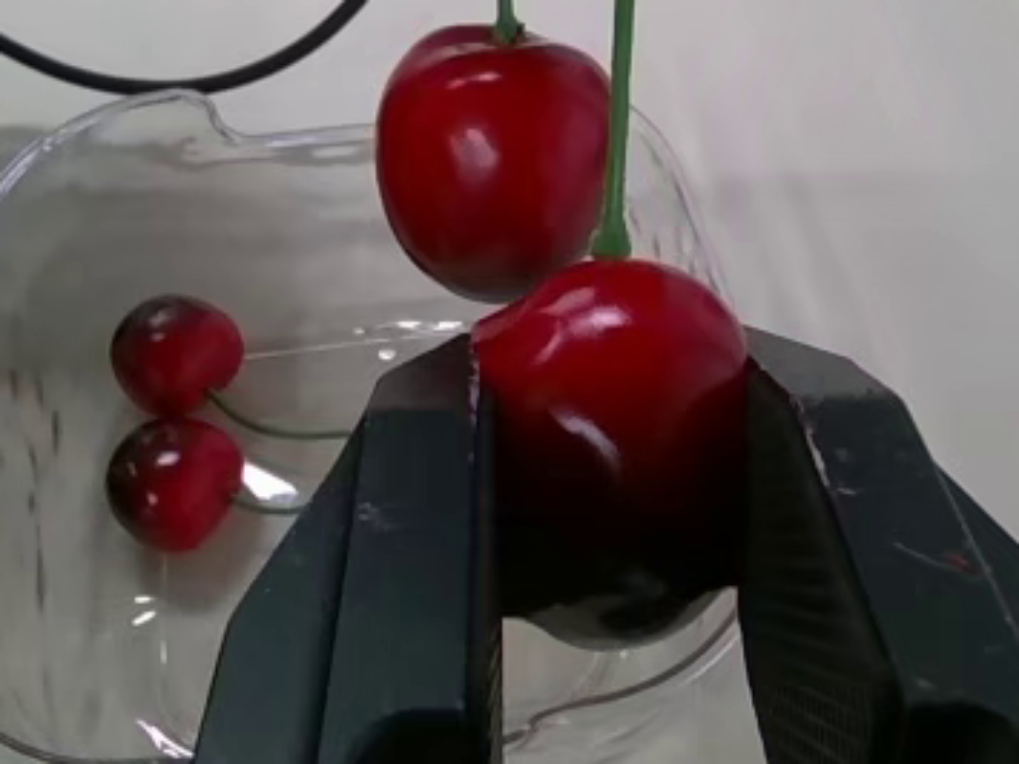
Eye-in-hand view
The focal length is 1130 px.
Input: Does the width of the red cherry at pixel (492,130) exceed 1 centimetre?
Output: yes
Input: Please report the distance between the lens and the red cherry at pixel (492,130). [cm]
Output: roughly 11.2 centimetres
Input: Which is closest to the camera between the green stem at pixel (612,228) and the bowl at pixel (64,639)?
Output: the green stem
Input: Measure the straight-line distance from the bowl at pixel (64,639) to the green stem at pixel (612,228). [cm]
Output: roughly 20.7 centimetres
